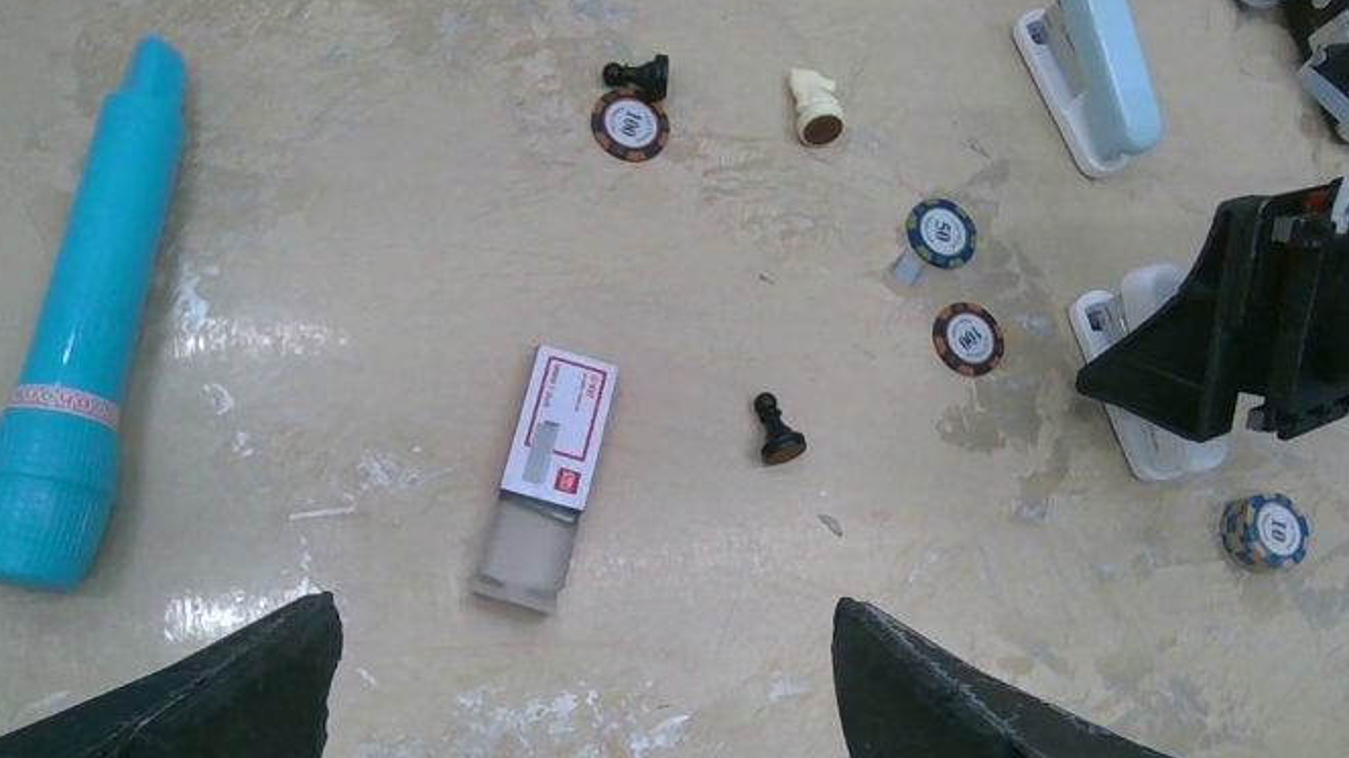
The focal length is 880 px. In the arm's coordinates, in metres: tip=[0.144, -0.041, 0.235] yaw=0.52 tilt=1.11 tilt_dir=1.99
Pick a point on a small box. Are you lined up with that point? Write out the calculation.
Small box: pixel (567, 395)
Going straight down, the gripper lands at: (502, 665)
Error right in the image ≈ 0.023 m
Error up in the image ≈ 0.114 m
Image right, in the arm's axes = (cos(yaw), sin(yaw)) = (cos(0.52), sin(0.52)) = (0.868, 0.497)
Image up, in the arm's axes = (-sin(yaw), cos(yaw)) = (-0.497, 0.868)
Move = error right * image right + error up * image up = 0.023 * (0.868, 0.497) + 0.114 * (-0.497, 0.868) = (-0.037, 0.110) m
Target = tip + move = (0.144, -0.041) + (-0.037, 0.110) = (0.107, 0.069) m
Distance to move = sqrt((-0.037)^2 + 0.110^2) = 0.116 m
Lined up (within 0.02 m)? 0.116 >= 0.02, so no
